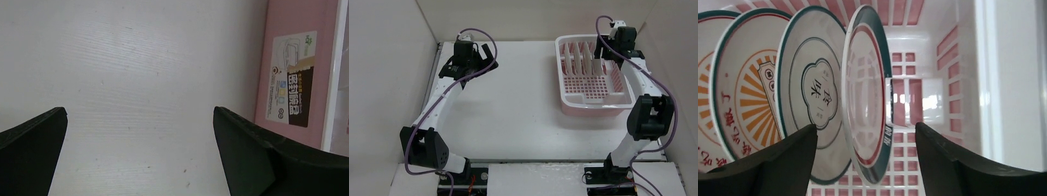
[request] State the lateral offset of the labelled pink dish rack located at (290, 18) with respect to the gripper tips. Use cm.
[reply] 25.0 right
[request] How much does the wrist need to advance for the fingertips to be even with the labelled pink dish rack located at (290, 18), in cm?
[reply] 26.9
